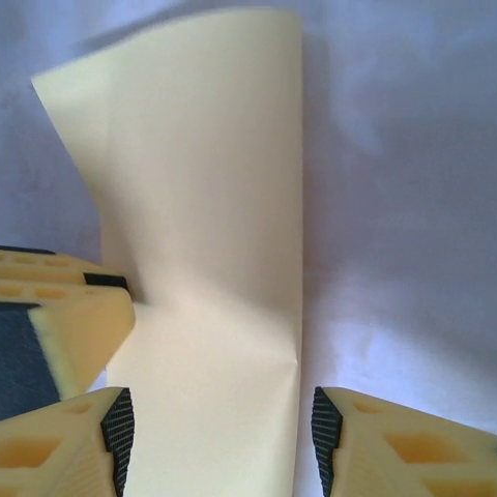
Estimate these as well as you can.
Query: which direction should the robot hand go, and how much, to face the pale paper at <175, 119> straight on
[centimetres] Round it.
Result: 2 centimetres to the left, 5 centimetres up
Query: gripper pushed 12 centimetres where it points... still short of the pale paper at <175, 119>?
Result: Nope
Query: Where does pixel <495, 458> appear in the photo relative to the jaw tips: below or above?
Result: Below
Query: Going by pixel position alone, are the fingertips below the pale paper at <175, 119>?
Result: Yep
